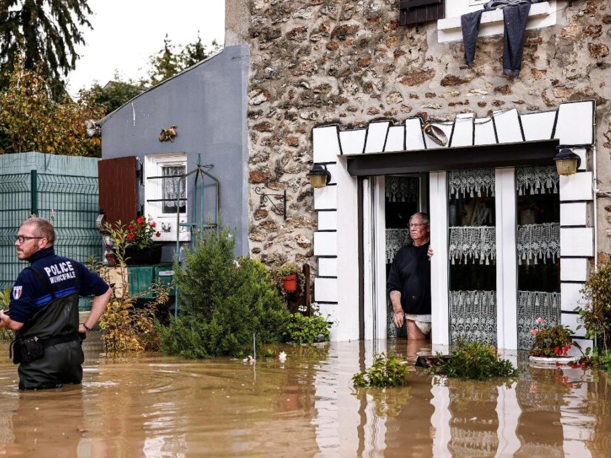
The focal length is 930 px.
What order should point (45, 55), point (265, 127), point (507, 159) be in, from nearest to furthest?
point (507, 159)
point (265, 127)
point (45, 55)

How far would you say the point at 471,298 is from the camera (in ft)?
34.1

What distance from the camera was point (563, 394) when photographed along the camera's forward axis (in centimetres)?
747

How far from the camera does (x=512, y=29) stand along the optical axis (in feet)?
31.4

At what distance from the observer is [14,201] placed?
15.0m

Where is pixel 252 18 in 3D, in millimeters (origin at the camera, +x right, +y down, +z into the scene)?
(-672, -2673, 11812)

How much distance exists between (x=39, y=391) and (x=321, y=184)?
450 centimetres

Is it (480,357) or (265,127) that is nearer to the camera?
(480,357)

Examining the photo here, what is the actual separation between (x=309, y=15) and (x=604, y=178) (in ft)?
13.8

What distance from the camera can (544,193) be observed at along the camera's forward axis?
32.1 ft

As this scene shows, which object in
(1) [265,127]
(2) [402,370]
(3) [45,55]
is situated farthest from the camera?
(3) [45,55]

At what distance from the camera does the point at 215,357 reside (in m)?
10.0

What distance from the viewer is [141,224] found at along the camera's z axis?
1243cm

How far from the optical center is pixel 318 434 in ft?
20.1

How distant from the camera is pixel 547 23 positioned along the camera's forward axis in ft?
31.1

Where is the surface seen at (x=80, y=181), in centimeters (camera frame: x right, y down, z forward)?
(-367, -78, 1518)

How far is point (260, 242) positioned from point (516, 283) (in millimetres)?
3367

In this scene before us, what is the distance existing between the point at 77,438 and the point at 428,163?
572cm

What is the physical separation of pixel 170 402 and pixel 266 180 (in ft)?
15.7

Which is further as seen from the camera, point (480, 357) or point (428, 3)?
point (428, 3)

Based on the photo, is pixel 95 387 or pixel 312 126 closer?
pixel 95 387

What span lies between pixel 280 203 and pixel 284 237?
16.9 inches

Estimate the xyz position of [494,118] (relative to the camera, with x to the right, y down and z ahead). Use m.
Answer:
(2.00, -1.17, 9.82)
